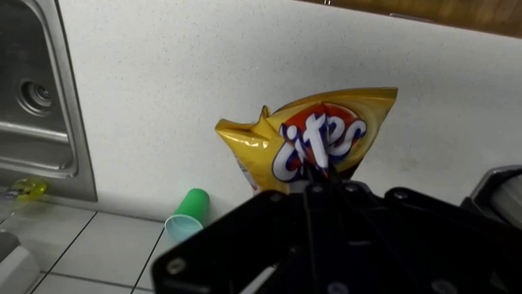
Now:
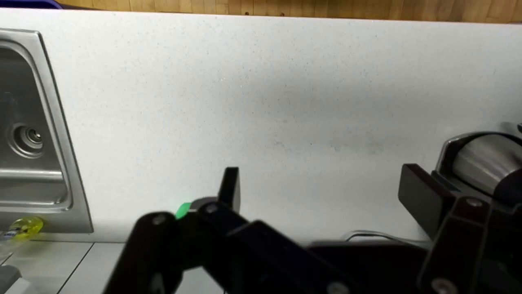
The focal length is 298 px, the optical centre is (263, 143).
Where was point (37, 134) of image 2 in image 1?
[46, 92]
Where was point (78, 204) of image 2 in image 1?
[83, 172]
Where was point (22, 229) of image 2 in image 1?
[24, 191]
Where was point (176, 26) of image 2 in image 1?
[210, 1]
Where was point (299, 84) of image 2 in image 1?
[339, 86]
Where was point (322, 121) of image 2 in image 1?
hidden
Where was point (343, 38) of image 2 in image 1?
[402, 42]
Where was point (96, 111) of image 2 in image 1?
[110, 82]
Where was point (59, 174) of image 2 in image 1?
[66, 137]
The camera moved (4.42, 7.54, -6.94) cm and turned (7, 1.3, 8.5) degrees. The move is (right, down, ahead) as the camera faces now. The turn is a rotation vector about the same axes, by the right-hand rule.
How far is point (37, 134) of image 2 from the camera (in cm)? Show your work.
Match in image 1: (46, 92)
Lens distortion: small
Corrected for the turn = (46, 92) rotated by (-7, -1.3, -8.5) degrees = (34, 162)
Parallax in y = 162 - 134 = 28 px
Pixels from centre = 162 - 143 = 19 px
Depth = (focal length · move down - pixels from centre · move ahead) / parallax = (298 · 7.54 - 19 · (-6.94)) / 28 = (2246.92 - (-131.86)) / 28 = 2378.78 / 28 = 85.0 cm
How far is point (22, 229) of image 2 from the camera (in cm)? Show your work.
Match in image 1: (24, 191)
Lens distortion: small
Corrected for the turn = (24, 191) rotated by (-7, -1.3, -8.5) degrees = (17, 268)
Parallax in y = 268 - 229 = 39 px
Pixels from centre = 268 - 143 = 125 px
Depth = (focal length · move down - pixels from centre · move ahead) / parallax = (298 · 7.54 - 125 · (-6.94)) / 39 = (2246.92 - (-867.5)) / 39 = 3114.42 / 39 = 79.9 cm
